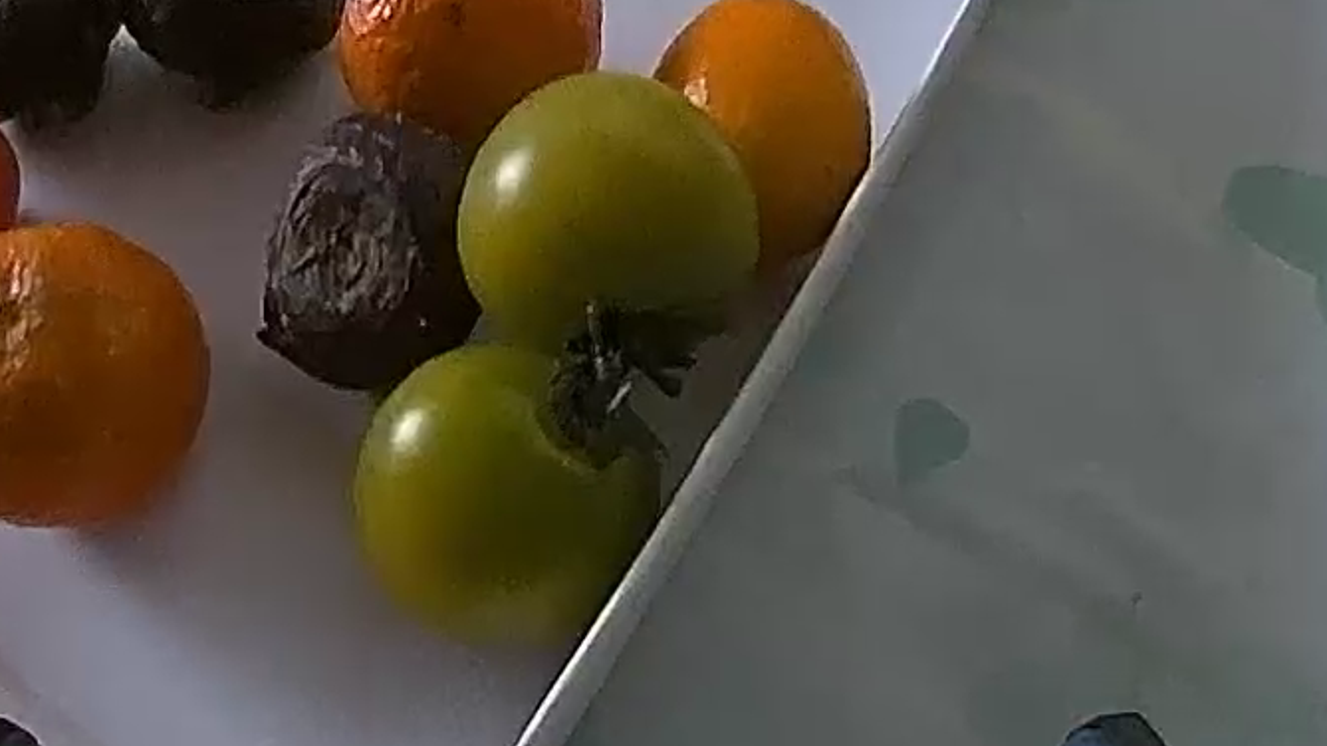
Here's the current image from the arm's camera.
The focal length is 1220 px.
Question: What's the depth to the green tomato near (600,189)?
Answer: ~14 centimetres

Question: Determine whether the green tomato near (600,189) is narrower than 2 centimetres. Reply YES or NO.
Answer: NO

